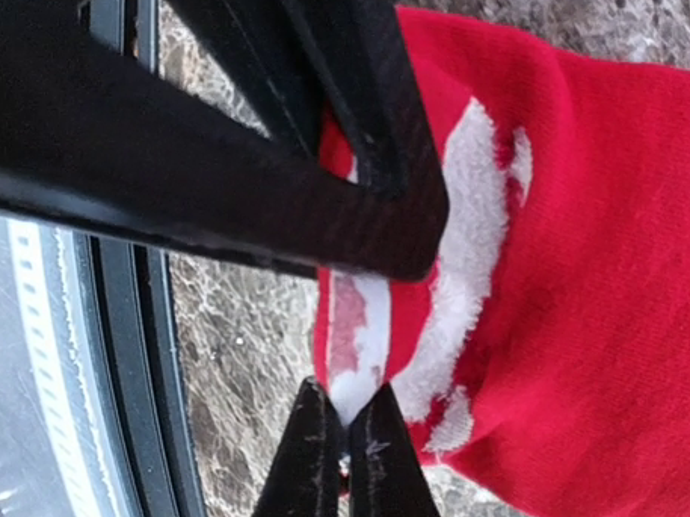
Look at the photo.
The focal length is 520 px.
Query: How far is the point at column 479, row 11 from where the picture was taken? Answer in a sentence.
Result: The depth of the point at column 479, row 11 is 8.4 cm.
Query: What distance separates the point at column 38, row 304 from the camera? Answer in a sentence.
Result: From the lens, the point at column 38, row 304 is about 20.4 cm away.
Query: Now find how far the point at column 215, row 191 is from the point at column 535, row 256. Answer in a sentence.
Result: As the crow flies, the point at column 535, row 256 to the point at column 215, row 191 is 5.6 cm.
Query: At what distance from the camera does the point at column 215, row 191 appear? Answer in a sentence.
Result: The photo places the point at column 215, row 191 at a depth of 4.2 cm.
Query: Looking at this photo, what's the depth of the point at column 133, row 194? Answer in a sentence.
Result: The point at column 133, row 194 sits 3.5 cm from the camera.
